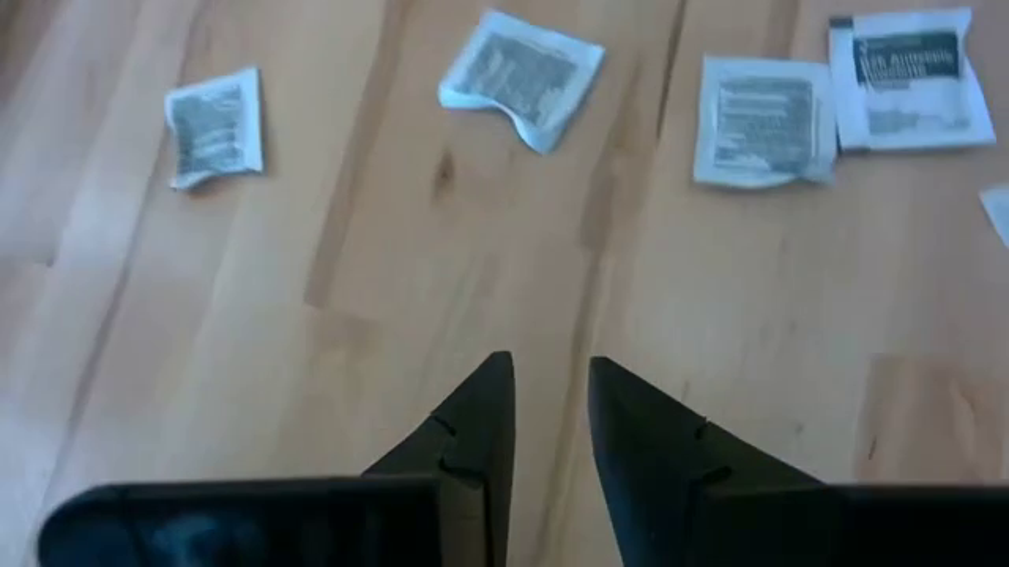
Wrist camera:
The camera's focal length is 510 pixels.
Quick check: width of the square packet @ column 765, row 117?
5.0 centimetres
